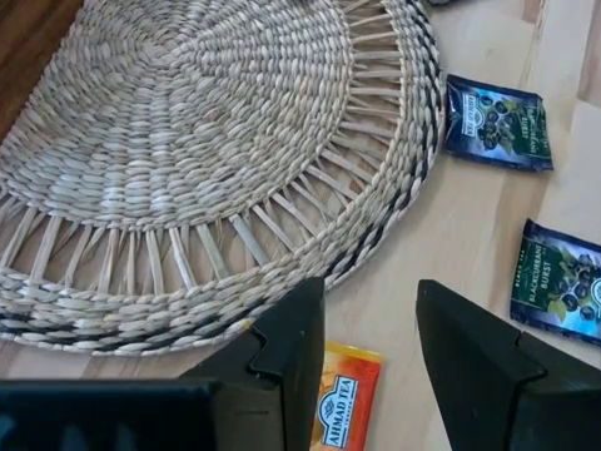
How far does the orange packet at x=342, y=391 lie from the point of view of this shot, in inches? Roughly 8.4 in.
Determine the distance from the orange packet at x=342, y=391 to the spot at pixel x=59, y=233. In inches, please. My estimate is 7.1 in.
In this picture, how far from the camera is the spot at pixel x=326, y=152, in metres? About 0.259 m.
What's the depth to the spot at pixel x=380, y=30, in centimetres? I'd say 29.3 cm.
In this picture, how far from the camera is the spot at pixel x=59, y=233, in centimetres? 24.0 cm, roughly.
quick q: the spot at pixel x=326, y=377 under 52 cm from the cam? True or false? true
